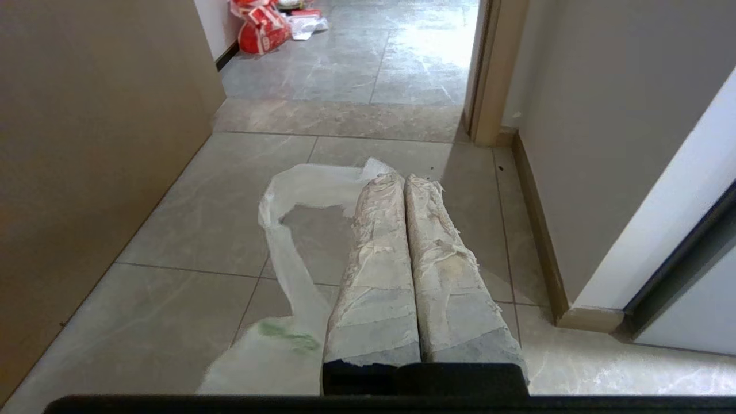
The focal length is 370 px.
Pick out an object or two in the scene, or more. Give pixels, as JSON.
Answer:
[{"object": "trash bag", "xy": [287, 252]}]

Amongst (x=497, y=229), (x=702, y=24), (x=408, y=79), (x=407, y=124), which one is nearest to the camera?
(x=702, y=24)

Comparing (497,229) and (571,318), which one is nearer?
(571,318)

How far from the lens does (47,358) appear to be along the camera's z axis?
790mm

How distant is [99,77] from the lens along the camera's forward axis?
0.882m

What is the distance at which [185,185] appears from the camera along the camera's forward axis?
117.5 cm

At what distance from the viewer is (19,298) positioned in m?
0.738

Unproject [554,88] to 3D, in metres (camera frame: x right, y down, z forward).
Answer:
(0.458, -0.299, 0.906)

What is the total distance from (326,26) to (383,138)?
1.135 metres

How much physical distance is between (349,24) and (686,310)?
6.735 feet

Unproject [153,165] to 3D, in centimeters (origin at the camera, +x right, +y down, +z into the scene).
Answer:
(-62.4, -13.1, 108.4)

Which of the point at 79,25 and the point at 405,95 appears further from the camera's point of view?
the point at 405,95

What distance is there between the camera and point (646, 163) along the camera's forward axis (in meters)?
0.549

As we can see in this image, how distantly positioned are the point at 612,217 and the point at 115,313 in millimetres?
1053

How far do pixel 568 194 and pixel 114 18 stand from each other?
115.5 centimetres

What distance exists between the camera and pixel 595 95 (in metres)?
0.701

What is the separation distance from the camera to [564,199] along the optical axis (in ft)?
2.694

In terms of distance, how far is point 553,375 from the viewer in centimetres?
72.8
